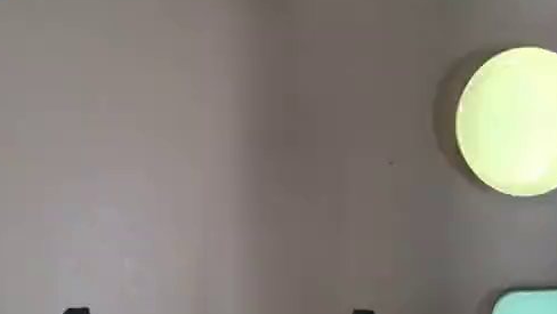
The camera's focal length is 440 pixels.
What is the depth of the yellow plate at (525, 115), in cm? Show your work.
Physical span ≈ 18.7 cm
Opposite edges: (526, 47), (526, 195)
Apparent span = 195 − 47 = 148 px
Depth = focal length × physical span / apparent span = 440 × 18.7 / 148 = 55.6 cm
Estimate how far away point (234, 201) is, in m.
0.548
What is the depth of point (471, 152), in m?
0.558
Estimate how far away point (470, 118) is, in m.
0.558
